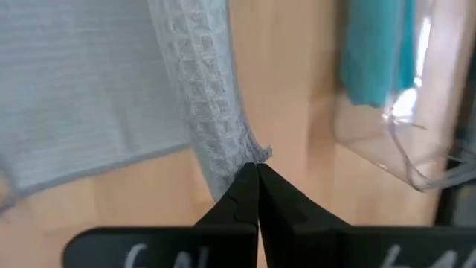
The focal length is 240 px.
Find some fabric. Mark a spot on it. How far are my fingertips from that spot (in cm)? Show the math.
Where the fingertips would meet: at (262, 174), depth ≈ 10.9 cm
Fabric: at (381, 32), depth ≈ 23.4 cm
Forward = object depth − fingertip depth = 23.4 − 10.9 = 12.5 cm
Right of the fingertips ≈ 12.8 cm
Down from the fingertips ≈ -11.7 cm
Total distance = √(forward² + right² + down²) = √(12.5² + 12.8² + (-11.7)²) = 21.4 cm
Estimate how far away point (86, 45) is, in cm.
19.4
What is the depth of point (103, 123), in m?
0.212
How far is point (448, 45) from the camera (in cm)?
33.5
